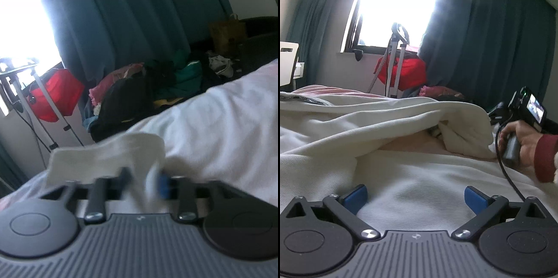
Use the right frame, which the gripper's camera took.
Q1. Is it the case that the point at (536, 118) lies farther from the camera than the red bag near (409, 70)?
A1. no

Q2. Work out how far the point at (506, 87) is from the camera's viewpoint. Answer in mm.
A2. Approximately 1472 millimetres.

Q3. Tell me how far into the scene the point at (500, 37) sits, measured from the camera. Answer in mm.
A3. About 1252 millimetres.

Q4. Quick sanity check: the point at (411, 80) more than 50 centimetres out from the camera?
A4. yes

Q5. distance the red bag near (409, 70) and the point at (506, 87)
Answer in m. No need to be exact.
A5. Roughly 1.06 metres in a straight line.

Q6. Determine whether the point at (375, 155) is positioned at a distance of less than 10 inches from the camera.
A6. yes

